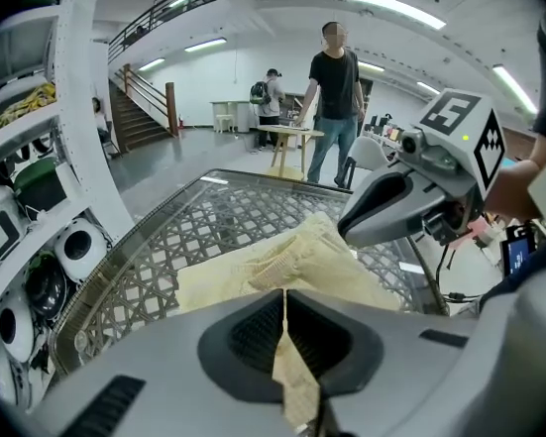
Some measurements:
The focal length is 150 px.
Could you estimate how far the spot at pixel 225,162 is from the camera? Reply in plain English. The spot at pixel 225,162 is at a depth of 2.29 metres.
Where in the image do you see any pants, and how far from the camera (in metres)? 296,262, 0.18 metres
